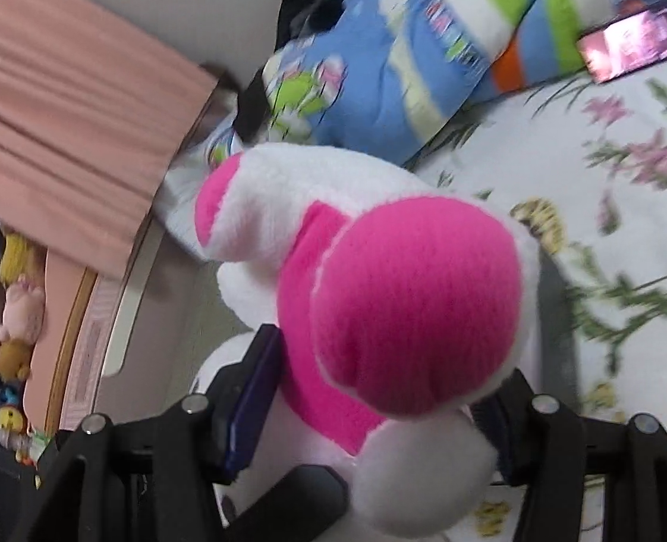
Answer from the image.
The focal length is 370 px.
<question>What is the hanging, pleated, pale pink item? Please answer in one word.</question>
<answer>Curtain</answer>
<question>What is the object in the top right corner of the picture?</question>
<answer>A phone with a lit screen</answer>
<question>whats closer to the camera the phone seen at (636, 42) or the blue patterned quilt seen at (487, 0)</question>
<answer>phone</answer>
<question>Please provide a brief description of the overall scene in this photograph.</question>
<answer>A black gripper is positioned around a white and bright pink plush toy above a surface covered with floral fabric. Colourful patterned fabric lies at the top of the view, with a lit screen near it. A pink curtain and a row of small toys can be seen on the left.</answer>
